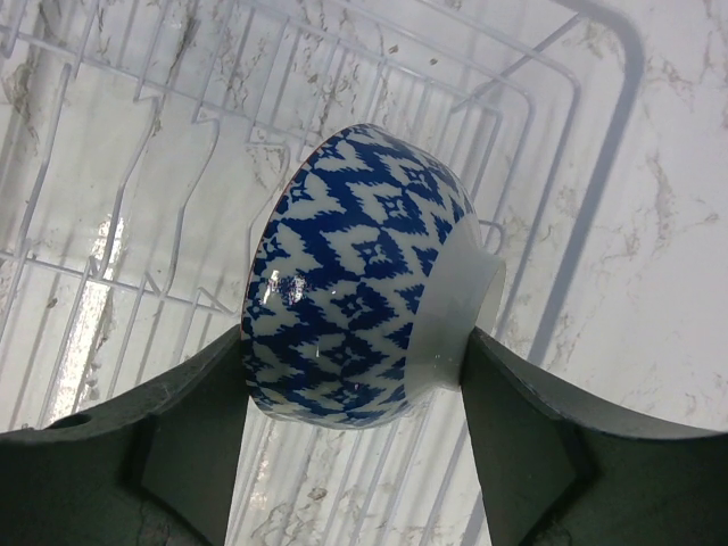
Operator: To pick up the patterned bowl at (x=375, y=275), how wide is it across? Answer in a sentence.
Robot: In reality, the patterned bowl at (x=375, y=275) is 0.069 metres wide.
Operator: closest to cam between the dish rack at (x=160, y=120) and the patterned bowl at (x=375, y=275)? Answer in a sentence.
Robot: Depth-wise, of the dish rack at (x=160, y=120) and the patterned bowl at (x=375, y=275), the nearer is the patterned bowl.
